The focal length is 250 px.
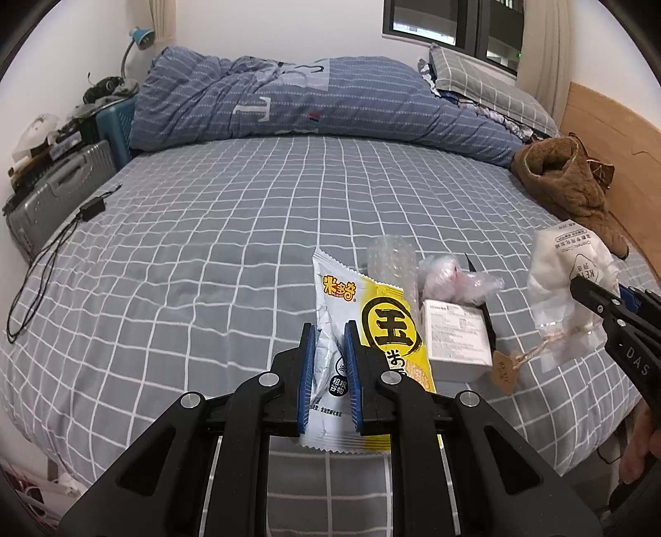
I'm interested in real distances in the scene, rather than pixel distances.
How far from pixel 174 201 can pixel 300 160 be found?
0.325 meters

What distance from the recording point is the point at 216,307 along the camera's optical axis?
25.6cm

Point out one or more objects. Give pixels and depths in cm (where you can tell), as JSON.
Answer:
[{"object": "brown garment", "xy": [570, 182]}, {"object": "white box", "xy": [455, 335], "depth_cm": 20.8}, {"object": "blue duvet", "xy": [310, 103], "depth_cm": 65.3}, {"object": "black cable", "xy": [54, 252]}, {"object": "clear bubble-wrap roll", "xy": [393, 269]}, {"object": "grey checked sheet", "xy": [248, 231], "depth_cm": 35.8}]

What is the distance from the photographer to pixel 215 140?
0.733 meters

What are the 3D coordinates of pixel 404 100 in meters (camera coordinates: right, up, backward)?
(0.242, 0.546, -0.649)

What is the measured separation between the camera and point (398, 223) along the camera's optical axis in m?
0.399

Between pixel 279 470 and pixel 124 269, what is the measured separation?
334mm

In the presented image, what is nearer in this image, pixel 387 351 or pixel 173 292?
pixel 387 351

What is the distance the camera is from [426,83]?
0.680m

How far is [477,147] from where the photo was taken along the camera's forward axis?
2.335 ft

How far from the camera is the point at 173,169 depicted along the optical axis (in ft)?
1.845

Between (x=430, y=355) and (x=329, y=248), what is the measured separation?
0.194 m

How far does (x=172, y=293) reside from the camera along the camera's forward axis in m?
0.267

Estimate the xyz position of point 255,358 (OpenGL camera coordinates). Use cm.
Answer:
(-6.6, -7.9, -21.7)

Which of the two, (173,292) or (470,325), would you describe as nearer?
(470,325)

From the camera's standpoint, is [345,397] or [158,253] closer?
[345,397]

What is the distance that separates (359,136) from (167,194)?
618mm

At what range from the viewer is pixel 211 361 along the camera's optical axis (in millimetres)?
209
